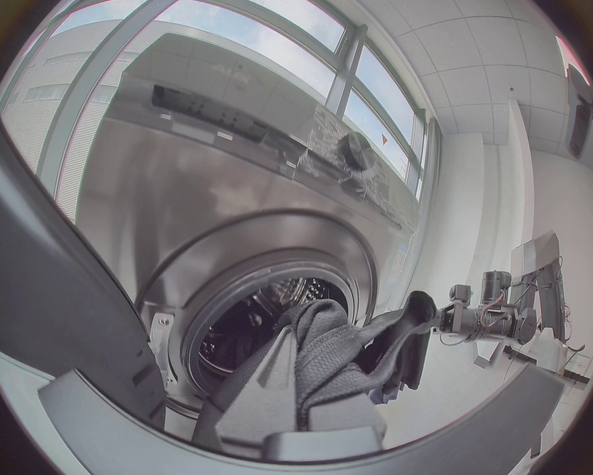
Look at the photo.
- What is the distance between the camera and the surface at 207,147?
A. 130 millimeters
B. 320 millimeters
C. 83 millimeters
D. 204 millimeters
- A.
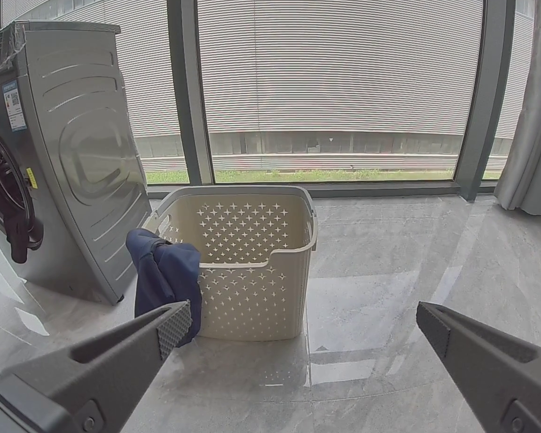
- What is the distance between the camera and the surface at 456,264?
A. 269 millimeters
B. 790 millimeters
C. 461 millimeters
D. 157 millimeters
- B.
